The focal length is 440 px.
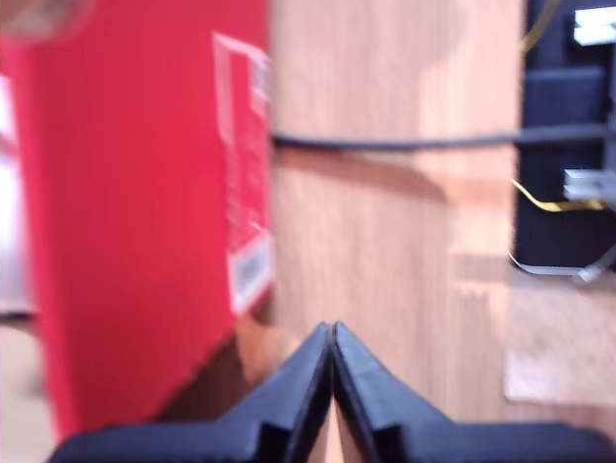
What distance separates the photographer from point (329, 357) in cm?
11.3

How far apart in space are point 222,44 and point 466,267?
0.119m

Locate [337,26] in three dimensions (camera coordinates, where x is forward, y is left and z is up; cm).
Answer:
(17.0, -1.1, 7.8)

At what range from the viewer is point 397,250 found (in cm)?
17.9

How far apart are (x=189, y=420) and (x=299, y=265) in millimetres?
103

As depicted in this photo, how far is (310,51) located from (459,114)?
2.43 inches

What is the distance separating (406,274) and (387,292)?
1.1 centimetres

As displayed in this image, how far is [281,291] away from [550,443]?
15.0cm

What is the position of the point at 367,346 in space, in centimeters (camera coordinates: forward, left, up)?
(19.0, -2.6, -5.0)

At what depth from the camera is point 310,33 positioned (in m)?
0.174

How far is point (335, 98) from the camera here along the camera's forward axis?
17.5 cm

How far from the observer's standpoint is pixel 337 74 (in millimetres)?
173

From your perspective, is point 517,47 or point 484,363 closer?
point 517,47

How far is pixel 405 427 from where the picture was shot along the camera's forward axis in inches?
2.20

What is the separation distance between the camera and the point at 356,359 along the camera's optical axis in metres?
0.104

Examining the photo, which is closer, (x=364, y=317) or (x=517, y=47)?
(x=517, y=47)

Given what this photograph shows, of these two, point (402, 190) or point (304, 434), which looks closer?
point (304, 434)

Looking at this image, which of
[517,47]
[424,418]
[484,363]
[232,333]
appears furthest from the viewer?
[232,333]

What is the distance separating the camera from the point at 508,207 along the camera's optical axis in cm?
16.4

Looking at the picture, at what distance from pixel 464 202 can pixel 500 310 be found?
4.5cm

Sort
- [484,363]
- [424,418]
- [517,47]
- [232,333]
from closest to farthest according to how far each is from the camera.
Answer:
[424,418] → [517,47] → [484,363] → [232,333]

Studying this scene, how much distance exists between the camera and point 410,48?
16.4 cm

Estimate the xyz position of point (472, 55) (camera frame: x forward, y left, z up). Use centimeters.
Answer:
(15.9, -5.8, 6.3)
